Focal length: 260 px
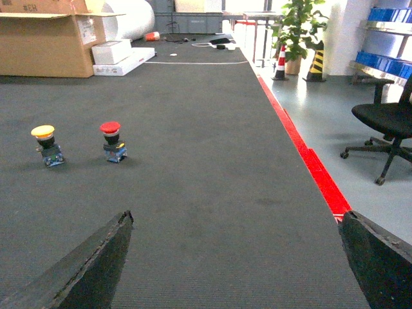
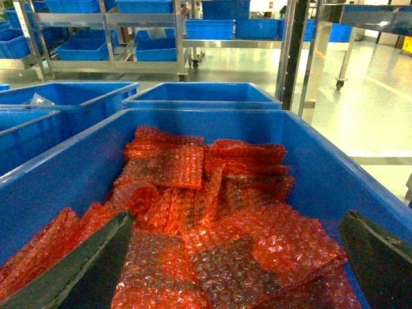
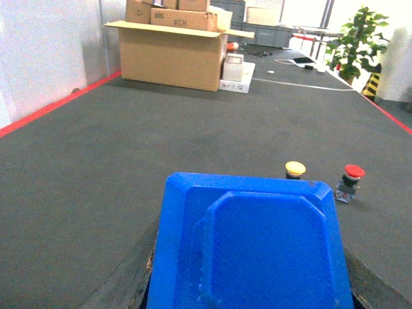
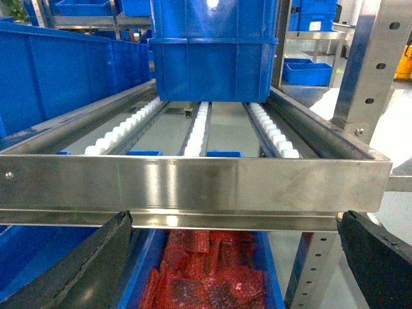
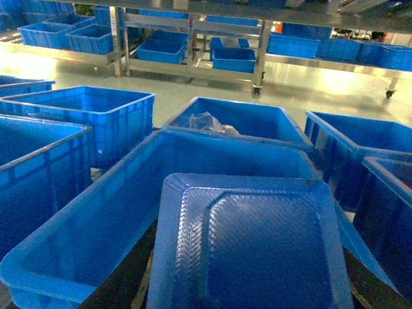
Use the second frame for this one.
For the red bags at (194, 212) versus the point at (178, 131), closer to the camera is the red bags at (194, 212).
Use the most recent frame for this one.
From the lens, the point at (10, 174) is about 14 inches away.
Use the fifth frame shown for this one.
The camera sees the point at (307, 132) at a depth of 38 inches.
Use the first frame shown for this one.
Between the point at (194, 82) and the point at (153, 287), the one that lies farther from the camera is the point at (194, 82).
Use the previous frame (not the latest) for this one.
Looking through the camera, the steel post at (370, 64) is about 13 inches away.
